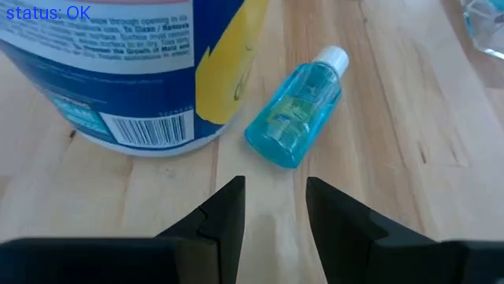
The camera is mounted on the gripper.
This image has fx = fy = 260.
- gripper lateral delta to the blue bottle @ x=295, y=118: Right by 14 mm.
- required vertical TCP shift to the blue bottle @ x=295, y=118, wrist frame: Up by 18 mm.
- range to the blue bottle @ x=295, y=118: 142 mm.
